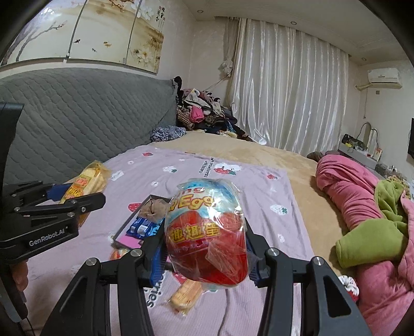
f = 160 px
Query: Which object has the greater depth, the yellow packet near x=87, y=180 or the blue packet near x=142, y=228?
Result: the blue packet
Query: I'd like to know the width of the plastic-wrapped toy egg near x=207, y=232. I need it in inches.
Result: 1.7 in
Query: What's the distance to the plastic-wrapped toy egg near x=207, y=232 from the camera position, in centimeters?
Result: 7.4 cm
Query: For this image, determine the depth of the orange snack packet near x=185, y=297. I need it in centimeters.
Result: 24.7 cm
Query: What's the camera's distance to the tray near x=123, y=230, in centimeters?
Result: 39.9 cm
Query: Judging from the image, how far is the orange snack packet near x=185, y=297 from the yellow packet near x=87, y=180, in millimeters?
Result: 267 mm
